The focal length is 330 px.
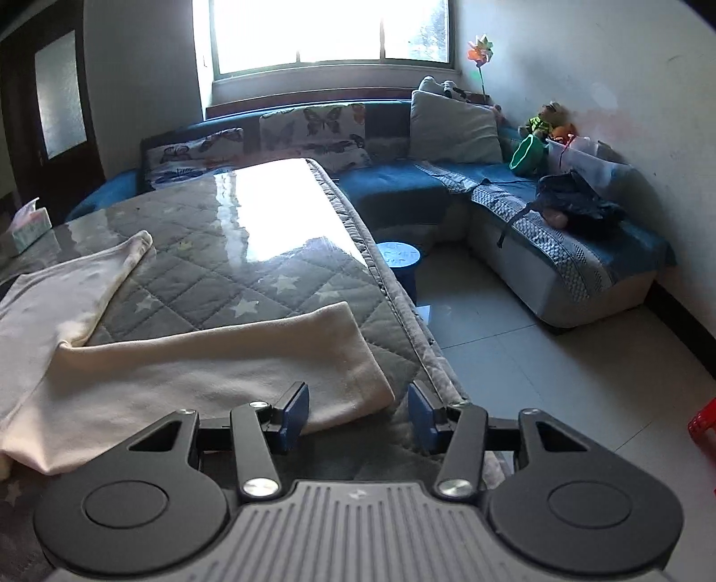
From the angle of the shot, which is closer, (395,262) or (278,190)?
(278,190)

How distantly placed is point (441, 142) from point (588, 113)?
3.109ft

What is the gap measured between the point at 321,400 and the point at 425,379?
0.059 meters

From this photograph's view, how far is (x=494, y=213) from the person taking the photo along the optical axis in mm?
1282

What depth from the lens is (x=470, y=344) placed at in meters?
1.130

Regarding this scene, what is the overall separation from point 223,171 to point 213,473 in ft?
5.827

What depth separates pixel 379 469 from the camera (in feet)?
0.459

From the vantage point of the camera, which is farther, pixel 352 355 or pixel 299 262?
pixel 299 262

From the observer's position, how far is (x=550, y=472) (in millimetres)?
55

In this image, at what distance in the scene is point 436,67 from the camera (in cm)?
230.7

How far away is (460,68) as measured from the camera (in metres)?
2.271

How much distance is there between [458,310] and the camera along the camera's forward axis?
1277 mm

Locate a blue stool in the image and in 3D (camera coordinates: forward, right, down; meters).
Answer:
(399,259), at (1.179, 0.147, -0.180)

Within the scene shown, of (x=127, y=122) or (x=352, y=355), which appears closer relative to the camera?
(x=352, y=355)

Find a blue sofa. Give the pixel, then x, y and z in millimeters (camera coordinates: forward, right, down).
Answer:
(517,198), at (1282, 697, -489)

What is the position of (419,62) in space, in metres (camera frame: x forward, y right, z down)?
(2.279, 0.539, -2.162)

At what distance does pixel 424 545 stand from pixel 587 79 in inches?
83.93

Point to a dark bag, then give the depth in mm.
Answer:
(577,202), 1041 mm

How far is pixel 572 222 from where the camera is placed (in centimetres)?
103.1

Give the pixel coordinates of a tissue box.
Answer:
(26, 226)

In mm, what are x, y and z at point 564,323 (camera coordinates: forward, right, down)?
(1098, 791, 52)
